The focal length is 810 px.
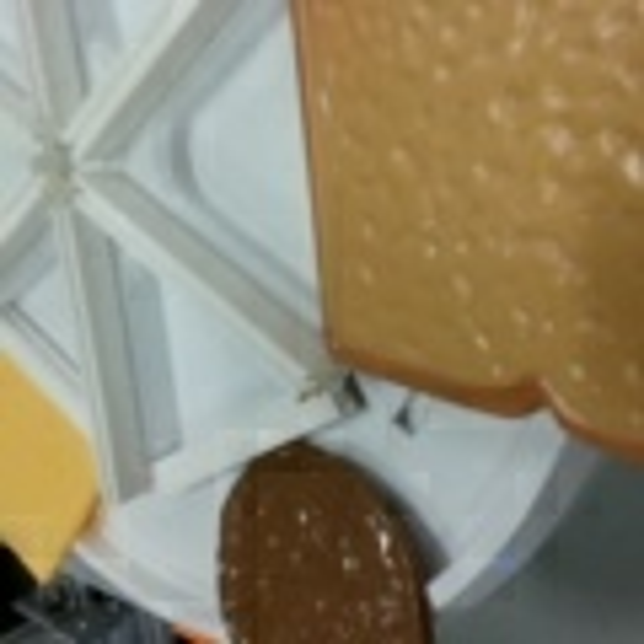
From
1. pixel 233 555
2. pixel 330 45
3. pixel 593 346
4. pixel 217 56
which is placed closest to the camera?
pixel 593 346

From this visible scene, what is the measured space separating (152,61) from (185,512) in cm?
12.9

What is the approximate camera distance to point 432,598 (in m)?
0.172

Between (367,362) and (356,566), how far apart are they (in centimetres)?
5.3

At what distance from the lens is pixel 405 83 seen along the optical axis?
12.8 cm

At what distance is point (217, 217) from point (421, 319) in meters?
0.070

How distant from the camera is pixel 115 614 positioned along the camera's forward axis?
52.9cm

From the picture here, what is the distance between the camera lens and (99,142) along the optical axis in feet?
0.614

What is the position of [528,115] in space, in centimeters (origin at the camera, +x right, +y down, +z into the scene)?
(2.5, -3.2, 11.3)

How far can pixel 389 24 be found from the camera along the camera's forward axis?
12.8 centimetres

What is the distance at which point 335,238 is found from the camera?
0.152 meters

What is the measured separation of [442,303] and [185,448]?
0.113 m

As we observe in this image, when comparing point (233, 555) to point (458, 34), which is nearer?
point (458, 34)

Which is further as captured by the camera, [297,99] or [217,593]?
[217,593]

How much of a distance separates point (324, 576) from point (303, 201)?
86 millimetres

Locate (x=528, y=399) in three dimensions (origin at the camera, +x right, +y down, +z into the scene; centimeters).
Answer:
(2.8, 0.8, 12.7)

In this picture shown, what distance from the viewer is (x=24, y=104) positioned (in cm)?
19.6

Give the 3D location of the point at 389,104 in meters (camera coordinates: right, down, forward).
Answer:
(0.007, -0.039, 0.132)

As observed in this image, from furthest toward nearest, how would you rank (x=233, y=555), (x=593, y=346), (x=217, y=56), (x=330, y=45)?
(x=233, y=555) > (x=217, y=56) > (x=330, y=45) > (x=593, y=346)

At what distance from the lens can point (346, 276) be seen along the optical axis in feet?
0.501

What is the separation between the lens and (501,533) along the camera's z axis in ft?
0.506

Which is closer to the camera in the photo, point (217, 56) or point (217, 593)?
point (217, 56)

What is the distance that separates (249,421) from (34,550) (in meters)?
0.120
